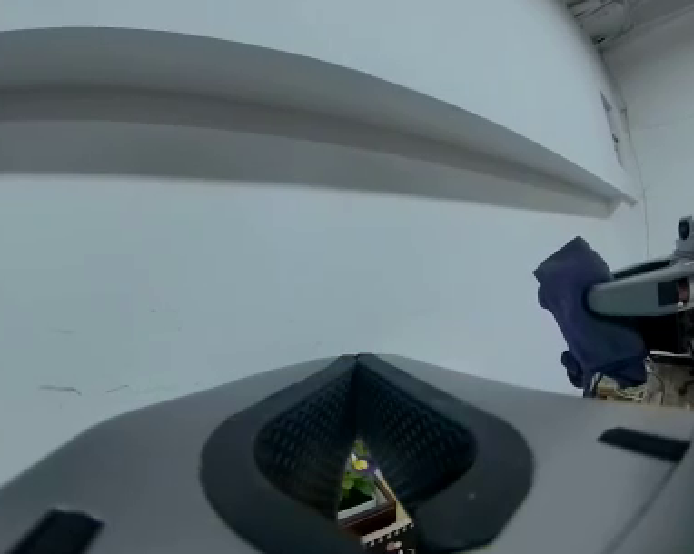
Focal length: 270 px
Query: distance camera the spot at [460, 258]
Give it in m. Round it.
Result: about 0.70 m
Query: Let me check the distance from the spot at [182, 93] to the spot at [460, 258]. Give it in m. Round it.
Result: about 0.73 m
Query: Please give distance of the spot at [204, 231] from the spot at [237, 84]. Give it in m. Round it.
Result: about 0.25 m
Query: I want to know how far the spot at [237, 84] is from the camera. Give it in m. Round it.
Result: about 0.37 m
